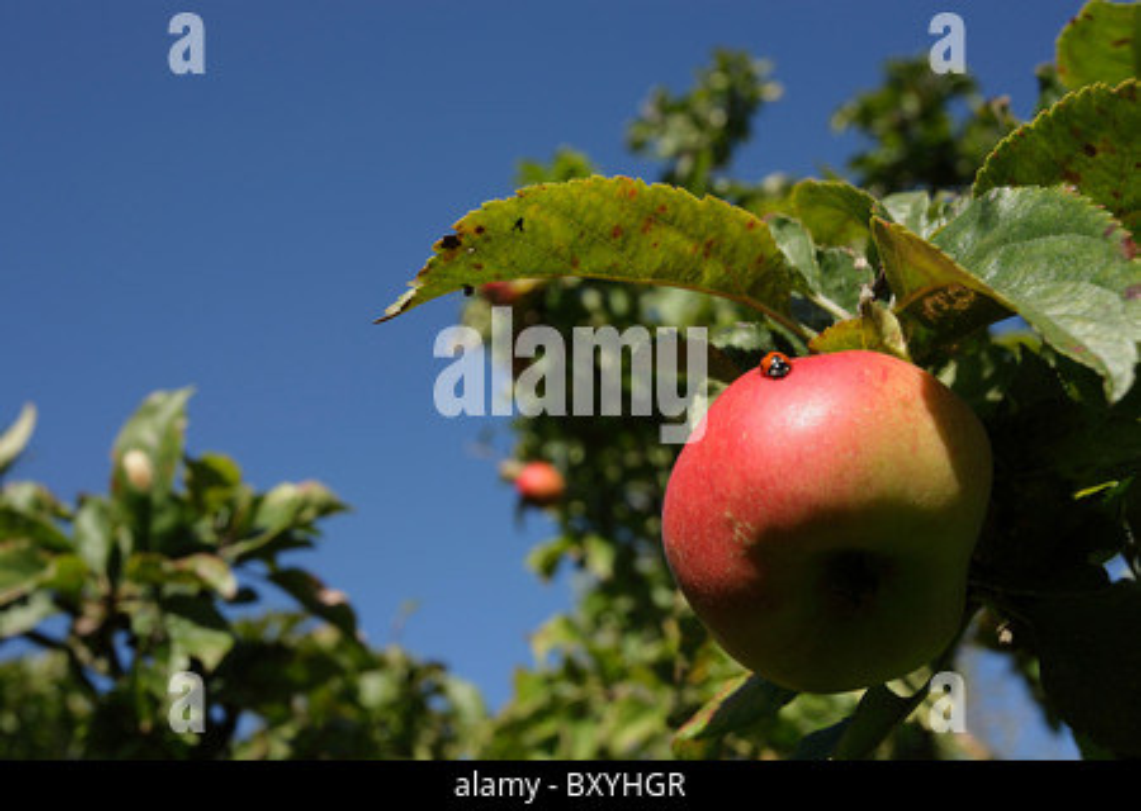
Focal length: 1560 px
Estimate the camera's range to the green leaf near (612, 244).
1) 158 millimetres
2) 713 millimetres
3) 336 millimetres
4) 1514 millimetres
3) 336 millimetres
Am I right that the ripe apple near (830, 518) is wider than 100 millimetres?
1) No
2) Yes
1) No
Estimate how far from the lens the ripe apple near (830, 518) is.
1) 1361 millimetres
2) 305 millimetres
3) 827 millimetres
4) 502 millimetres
2) 305 millimetres
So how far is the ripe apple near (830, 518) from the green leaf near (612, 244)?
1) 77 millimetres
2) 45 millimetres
1) 77 millimetres
